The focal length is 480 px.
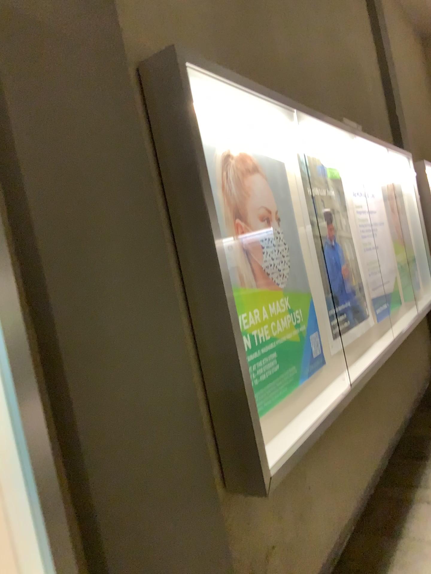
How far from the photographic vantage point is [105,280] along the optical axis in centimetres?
123

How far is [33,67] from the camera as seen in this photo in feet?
3.73

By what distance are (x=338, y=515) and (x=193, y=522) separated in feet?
4.33

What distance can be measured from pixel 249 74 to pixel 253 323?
1.26m

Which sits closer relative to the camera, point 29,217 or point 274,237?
point 29,217

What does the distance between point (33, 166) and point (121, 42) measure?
633mm

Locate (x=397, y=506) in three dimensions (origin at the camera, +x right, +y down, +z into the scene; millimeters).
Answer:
(1007, 1246, 2625)

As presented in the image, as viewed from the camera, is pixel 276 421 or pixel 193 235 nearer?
pixel 193 235

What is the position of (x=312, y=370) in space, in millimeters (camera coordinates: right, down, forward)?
(486, 445, 2375)

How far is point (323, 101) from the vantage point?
3350 millimetres

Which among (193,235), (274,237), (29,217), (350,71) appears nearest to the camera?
(29,217)

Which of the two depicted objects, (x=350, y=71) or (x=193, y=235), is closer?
(x=193, y=235)

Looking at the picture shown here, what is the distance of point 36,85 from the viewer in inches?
44.6

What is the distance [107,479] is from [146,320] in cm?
42

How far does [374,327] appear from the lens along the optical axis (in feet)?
10.8

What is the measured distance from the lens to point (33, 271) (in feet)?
3.57

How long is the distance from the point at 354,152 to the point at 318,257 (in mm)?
1131

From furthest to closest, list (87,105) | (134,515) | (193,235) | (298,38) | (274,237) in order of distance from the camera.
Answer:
(298,38), (274,237), (193,235), (87,105), (134,515)

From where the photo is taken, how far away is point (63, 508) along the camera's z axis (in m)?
0.98

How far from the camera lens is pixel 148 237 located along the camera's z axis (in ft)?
4.58

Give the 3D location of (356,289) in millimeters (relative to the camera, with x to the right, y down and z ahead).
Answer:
(916, 55, 3064)

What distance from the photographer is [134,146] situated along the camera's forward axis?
140 centimetres

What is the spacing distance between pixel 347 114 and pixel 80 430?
11.5 feet
